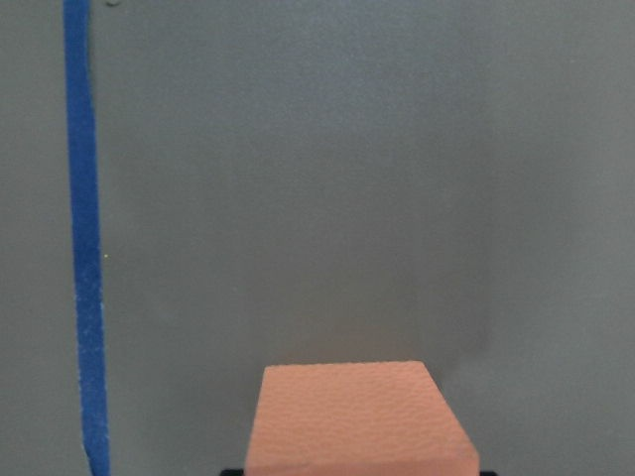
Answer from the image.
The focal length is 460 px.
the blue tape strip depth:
6.5 inches
